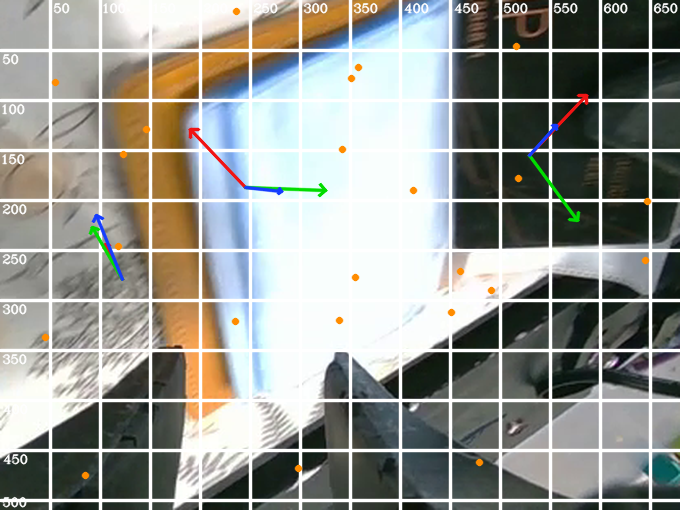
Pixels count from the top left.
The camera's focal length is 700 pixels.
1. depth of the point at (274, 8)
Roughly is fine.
13cm
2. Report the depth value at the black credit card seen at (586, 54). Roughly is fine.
16cm
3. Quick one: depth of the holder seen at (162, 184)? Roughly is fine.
13cm
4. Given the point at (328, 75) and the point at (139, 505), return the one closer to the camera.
the point at (139, 505)
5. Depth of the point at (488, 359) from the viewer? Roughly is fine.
29cm
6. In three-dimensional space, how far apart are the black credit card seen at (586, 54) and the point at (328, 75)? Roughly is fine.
6cm
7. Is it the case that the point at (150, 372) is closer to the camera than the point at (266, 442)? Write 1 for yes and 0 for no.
1
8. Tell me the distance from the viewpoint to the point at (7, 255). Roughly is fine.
12cm
